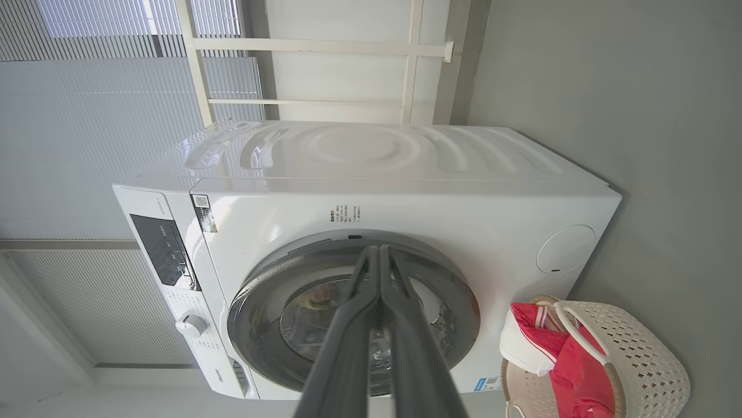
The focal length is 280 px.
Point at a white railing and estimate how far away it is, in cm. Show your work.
Pixel: (413, 50)
Edge pixels: (189, 62), (416, 62)
Apparent span = 416 − 189 = 227 px
Actual span ≈ 76.7 cm
Depth = focal length × actual span ÷ apparent span = 280 × 76.7 ÷ 227 = 94.6 cm
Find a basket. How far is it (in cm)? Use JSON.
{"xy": [647, 376], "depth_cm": 32.7}
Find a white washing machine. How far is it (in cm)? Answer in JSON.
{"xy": [258, 206], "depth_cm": 40.9}
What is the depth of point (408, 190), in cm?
42.4
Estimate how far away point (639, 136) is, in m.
0.42
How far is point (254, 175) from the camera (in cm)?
44.7
